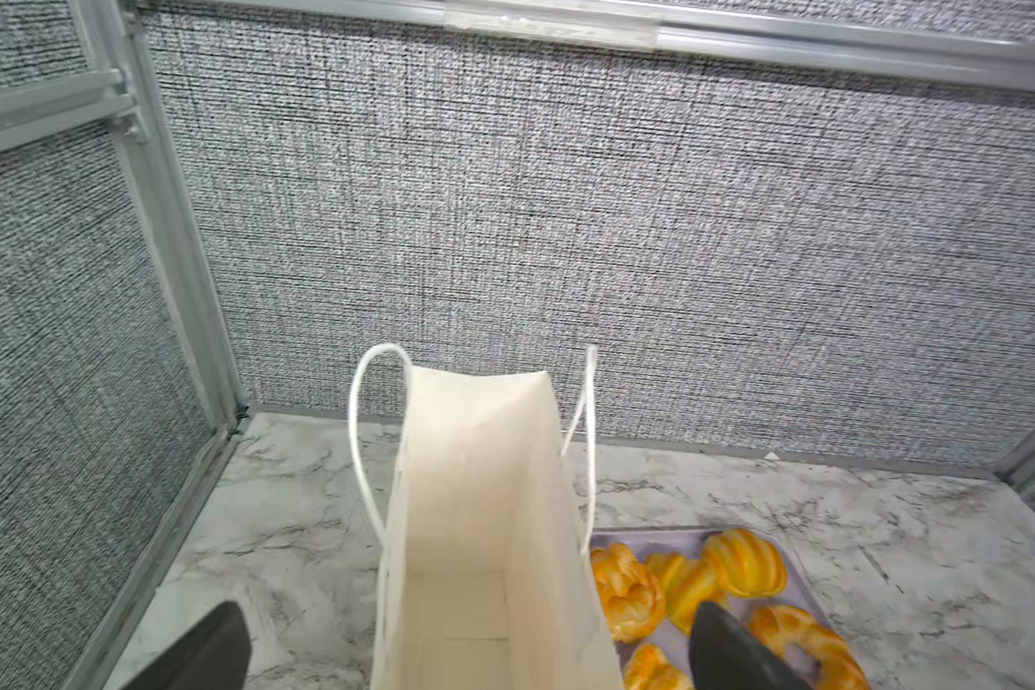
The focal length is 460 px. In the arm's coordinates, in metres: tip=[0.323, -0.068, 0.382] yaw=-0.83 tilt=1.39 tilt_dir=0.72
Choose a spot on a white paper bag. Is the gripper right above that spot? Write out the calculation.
White paper bag: at (496, 672)
Where the gripper would land: below the picture
Offset right in the picture ≈ 0.067 m
Offset up in the picture ≈ 0.130 m
Picture right, in the arm's axes = (cos(yaw), sin(yaw)) = (cos(-0.83), sin(-0.83)) = (0.675, -0.738)
Picture up, in the arm's axes = (-sin(yaw), cos(yaw)) = (0.738, 0.675)
Move = offset right · picture right + offset up · picture up = 0.067 · (0.675, -0.738) + 0.130 · (0.738, 0.675) = (0.141, 0.038) m
New position = tip + move = (0.323, -0.068) + (0.141, 0.038) = (0.464, -0.030) m
Distance to move = √(0.141² + 0.038²) = 0.146 m
Lined up (within 0.02 m)? 0.146 ≥ 0.02, so no
